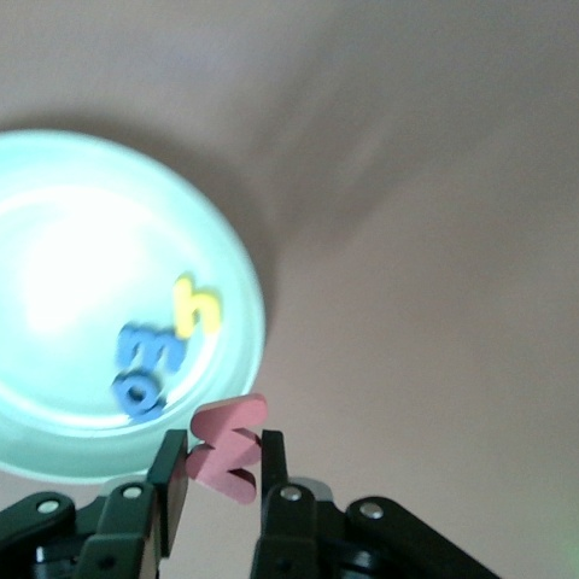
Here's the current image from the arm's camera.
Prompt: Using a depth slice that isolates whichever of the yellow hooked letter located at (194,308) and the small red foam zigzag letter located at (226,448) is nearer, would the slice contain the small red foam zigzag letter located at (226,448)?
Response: Yes.

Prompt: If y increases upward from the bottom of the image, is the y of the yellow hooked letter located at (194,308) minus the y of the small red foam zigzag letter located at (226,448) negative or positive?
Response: Positive.

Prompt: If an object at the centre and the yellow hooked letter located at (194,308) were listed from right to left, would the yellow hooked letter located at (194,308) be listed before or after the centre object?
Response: After.

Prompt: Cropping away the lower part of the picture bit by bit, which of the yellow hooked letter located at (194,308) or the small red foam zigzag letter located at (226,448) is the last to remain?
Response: The yellow hooked letter.

